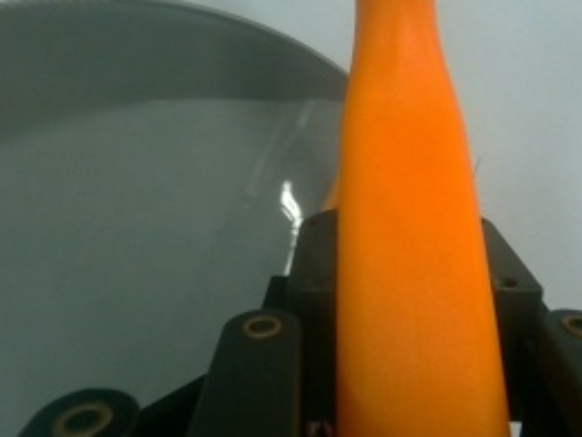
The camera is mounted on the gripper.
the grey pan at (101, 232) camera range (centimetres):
15.8
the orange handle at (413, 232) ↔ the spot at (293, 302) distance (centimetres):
2.3
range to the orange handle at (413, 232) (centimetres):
7.5
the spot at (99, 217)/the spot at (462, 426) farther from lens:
spot at (99, 217)
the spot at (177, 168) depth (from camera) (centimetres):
16.5
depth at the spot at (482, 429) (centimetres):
6.0
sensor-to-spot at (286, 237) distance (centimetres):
14.9
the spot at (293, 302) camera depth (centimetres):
8.0
